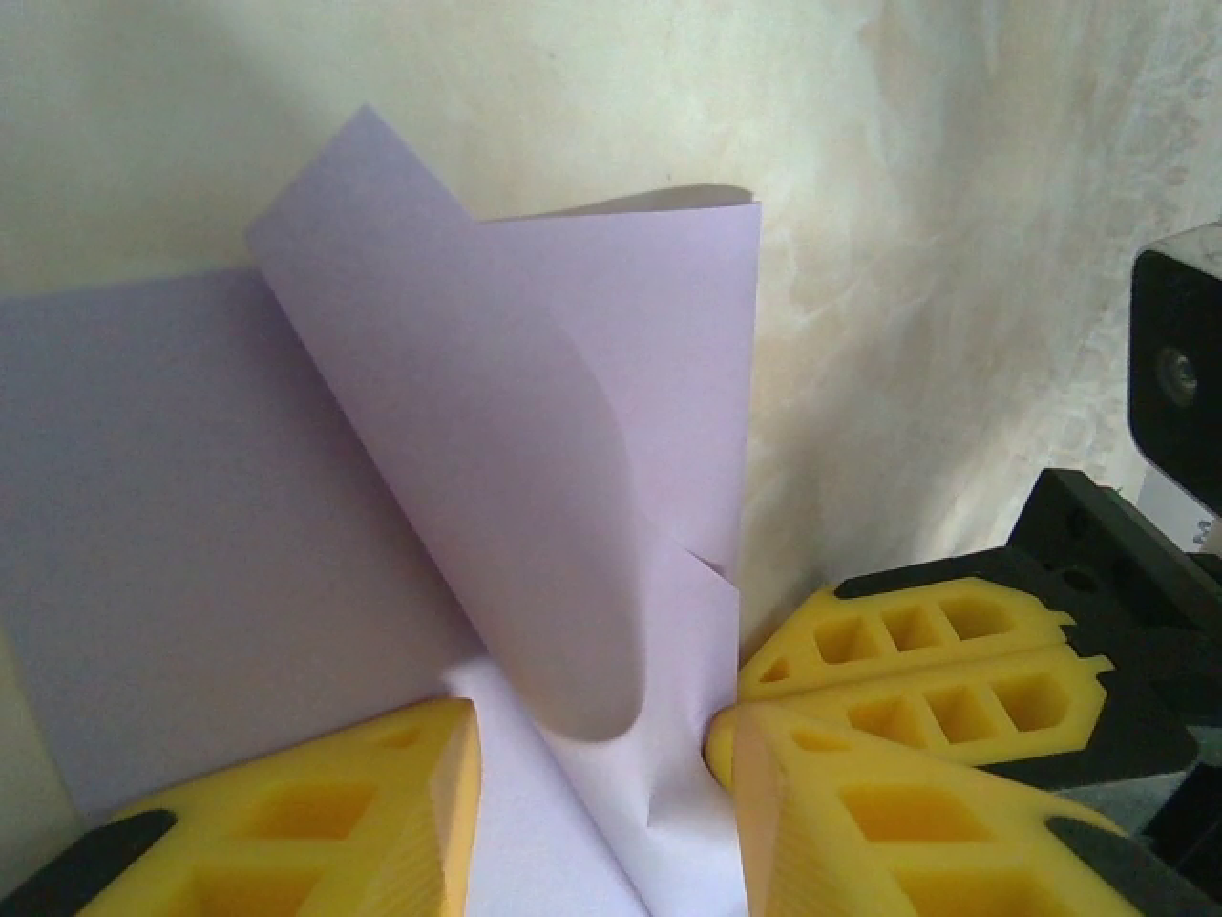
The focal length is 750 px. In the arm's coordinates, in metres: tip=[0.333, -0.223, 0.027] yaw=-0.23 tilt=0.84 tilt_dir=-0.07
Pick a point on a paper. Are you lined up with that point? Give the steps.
Paper: at (434, 333)
Spot straight below the gripper: (558, 710)
Gap right in the image ≈ -0.017 m
Gap up in the image ≈ 0.051 m
Image right, in the arm's axes = (cos(yaw), sin(yaw)) = (cos(-0.23), sin(-0.23)) = (0.974, -0.228)
Image up, in the arm's axes = (-sin(yaw), cos(yaw)) = (0.228, 0.974)
Move = gap right × image right + gap up × image up = -0.017 × (0.974, -0.228) + 0.051 × (0.228, 0.974) = (-0.005, 0.054) m
Goal = tip + move = (0.333, -0.223) + (-0.005, 0.054) = (0.328, -0.169) m
Length of the move = √((-0.005)² + 0.054²) = 0.054 m
Lined up (within 0.02 m)? 0.054 ≥ 0.02, so no
